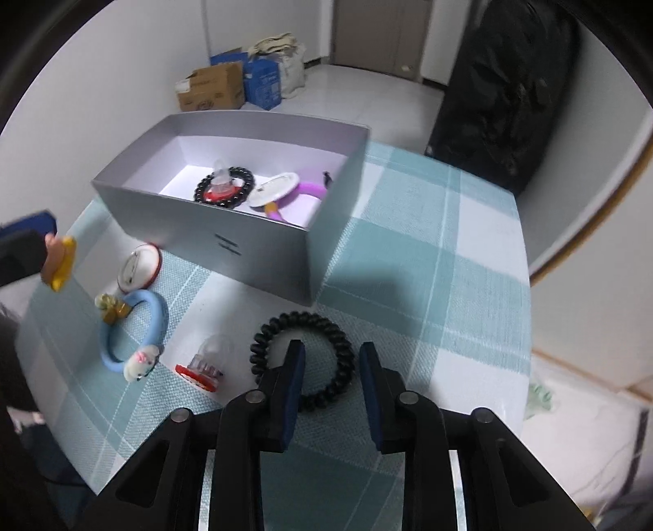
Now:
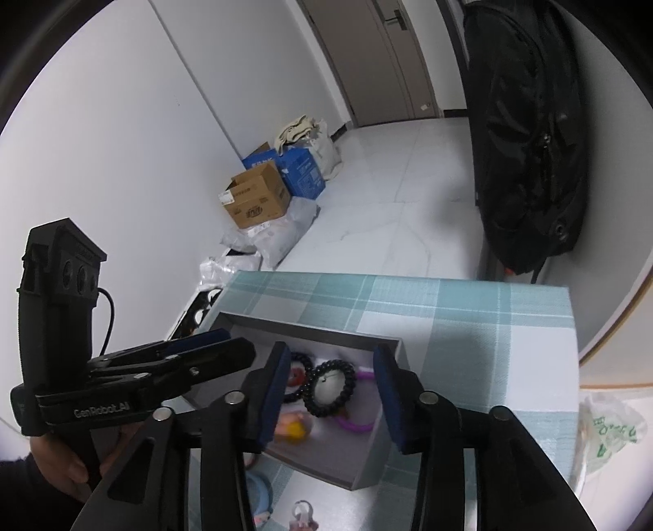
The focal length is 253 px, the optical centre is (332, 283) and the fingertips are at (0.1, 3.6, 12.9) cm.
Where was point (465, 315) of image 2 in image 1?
[415, 173]
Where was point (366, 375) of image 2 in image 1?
[310, 186]
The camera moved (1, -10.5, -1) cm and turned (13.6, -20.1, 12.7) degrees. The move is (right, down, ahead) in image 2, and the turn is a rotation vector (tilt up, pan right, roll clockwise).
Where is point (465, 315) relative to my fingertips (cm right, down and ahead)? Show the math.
In image 1: (415, 173)
Lens distortion: too large to triangulate
Depth ≈ 20.3 cm
Right of the camera ≈ 12.0 cm
Down from the camera ≈ 2.9 cm
From the fingertips = (right, down, depth) − fingertips = (12.0, 2.9, 20.3) − (0.1, 3.6, 12.9) = (11.9, -0.7, 7.4) cm
Between the fingers? no
